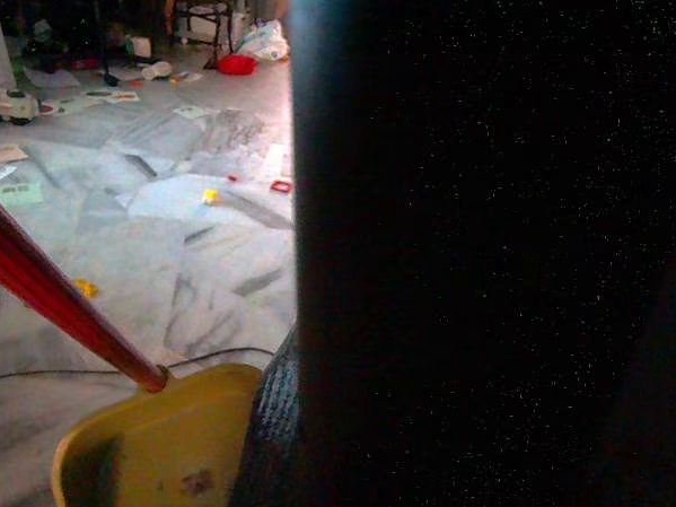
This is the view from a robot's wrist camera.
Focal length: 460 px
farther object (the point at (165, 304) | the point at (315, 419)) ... the point at (165, 304)
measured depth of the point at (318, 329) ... 57 millimeters
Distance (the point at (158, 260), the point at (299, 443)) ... 1268 millimeters
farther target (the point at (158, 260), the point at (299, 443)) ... the point at (158, 260)
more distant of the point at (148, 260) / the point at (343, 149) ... the point at (148, 260)
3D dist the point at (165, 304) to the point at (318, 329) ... 1144 millimeters
